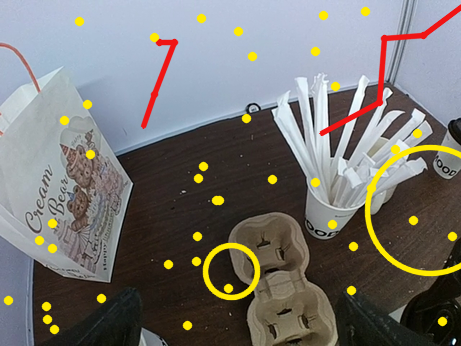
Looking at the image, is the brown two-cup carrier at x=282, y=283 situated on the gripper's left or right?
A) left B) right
B
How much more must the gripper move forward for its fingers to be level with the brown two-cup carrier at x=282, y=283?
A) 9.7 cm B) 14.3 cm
B
